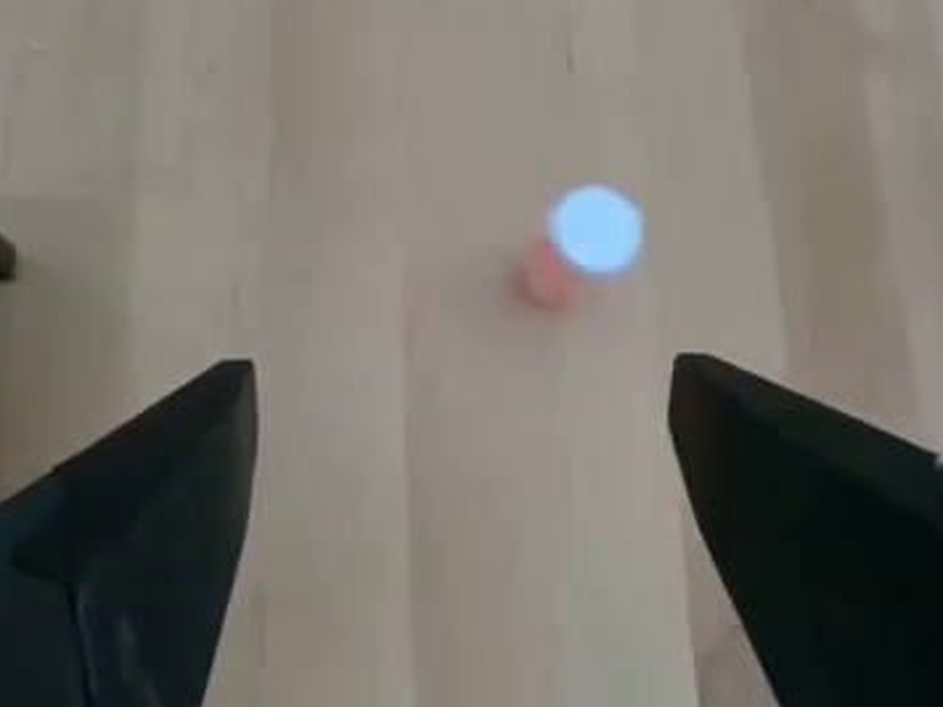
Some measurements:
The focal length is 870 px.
Would the white cap seen at (594,231) make it through a 7 centimetres-wide passage?
=> Yes.
Please report the distance between the lens and the white cap seen at (594,231). Say it as you would aloud.
=> Twenty-five centimetres.
